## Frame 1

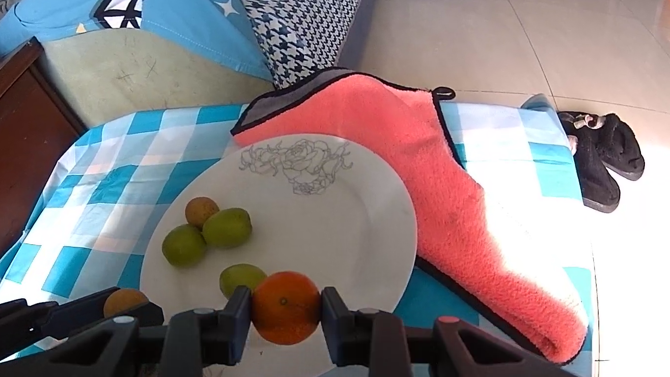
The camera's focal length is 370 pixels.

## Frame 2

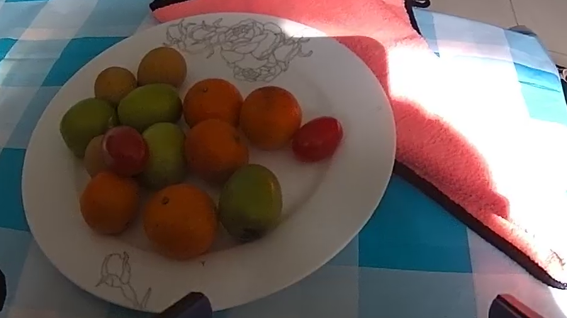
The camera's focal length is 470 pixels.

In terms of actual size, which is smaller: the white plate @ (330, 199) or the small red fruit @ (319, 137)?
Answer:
the small red fruit
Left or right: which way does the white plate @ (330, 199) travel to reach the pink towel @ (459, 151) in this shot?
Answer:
right
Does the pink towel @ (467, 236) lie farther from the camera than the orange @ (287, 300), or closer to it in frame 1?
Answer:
farther
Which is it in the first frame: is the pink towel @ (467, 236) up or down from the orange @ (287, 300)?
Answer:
up
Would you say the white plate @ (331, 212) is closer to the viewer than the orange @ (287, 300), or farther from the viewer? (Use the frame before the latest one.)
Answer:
farther
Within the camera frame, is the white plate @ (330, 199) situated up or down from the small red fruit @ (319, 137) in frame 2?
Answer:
down
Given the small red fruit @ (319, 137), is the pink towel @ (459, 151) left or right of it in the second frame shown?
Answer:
right
